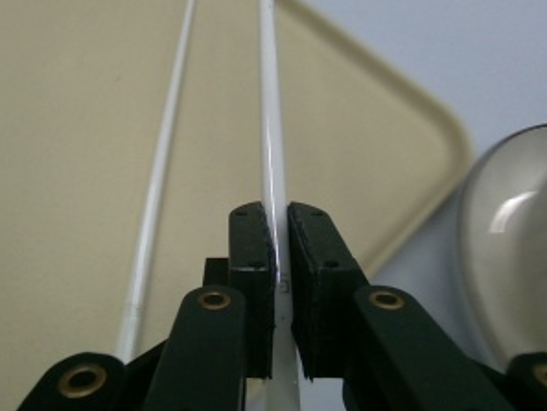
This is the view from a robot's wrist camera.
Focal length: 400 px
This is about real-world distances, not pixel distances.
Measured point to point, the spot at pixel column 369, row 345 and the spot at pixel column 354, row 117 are 18.1 centimeters apart.
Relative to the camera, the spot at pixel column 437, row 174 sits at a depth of 21.7 centimeters.
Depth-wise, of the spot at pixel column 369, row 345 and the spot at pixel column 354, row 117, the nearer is the spot at pixel column 369, row 345.
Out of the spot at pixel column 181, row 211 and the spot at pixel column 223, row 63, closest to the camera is the spot at pixel column 181, row 211.
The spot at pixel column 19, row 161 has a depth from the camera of 17.7 centimeters.
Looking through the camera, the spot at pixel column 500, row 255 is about 16.7 centimeters away.
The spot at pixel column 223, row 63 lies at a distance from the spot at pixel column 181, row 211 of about 10.1 centimeters.
